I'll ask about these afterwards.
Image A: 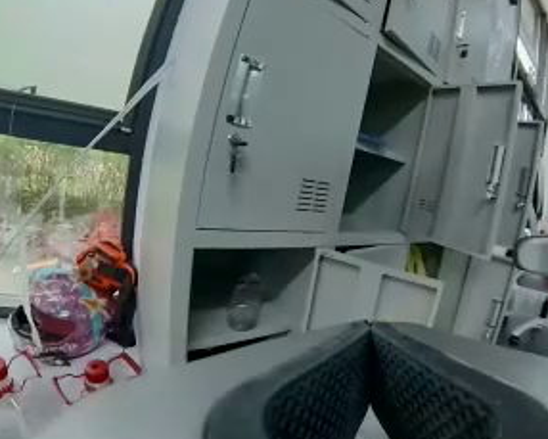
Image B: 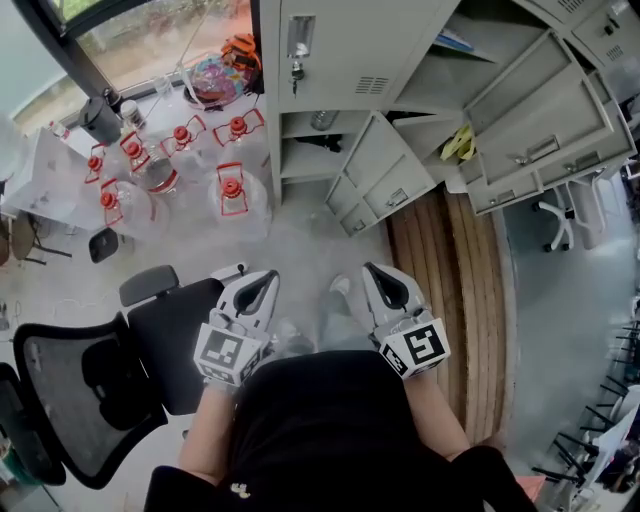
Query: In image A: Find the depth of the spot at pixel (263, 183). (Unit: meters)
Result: 0.493
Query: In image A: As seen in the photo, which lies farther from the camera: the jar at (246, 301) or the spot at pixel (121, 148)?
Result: spot at pixel (121, 148)
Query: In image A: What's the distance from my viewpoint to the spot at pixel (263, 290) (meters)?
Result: 0.753
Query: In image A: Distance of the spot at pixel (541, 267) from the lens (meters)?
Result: 0.145
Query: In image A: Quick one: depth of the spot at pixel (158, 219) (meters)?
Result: 0.549
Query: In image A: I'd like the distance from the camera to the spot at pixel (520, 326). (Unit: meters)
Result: 1.262
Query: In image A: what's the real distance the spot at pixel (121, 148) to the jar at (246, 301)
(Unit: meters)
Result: 0.680
